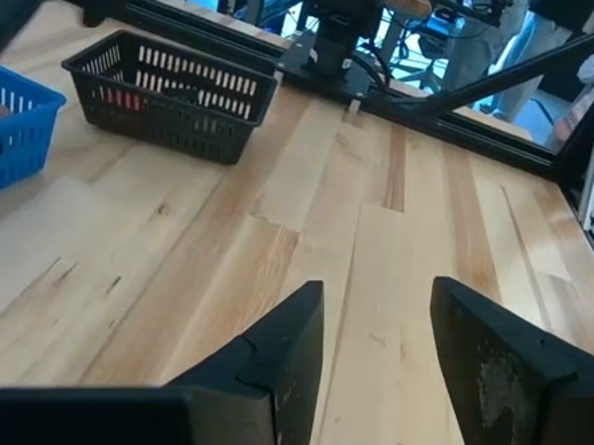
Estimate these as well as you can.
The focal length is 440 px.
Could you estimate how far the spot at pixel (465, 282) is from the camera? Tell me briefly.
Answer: 354 mm, roughly.
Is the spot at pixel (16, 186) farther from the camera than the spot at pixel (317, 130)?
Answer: No
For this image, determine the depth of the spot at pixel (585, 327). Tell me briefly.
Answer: I'd estimate 347 mm.
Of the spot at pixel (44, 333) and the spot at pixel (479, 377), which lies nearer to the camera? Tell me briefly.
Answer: Going with the spot at pixel (479, 377).
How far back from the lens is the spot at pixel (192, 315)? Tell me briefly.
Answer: That's 264 mm.
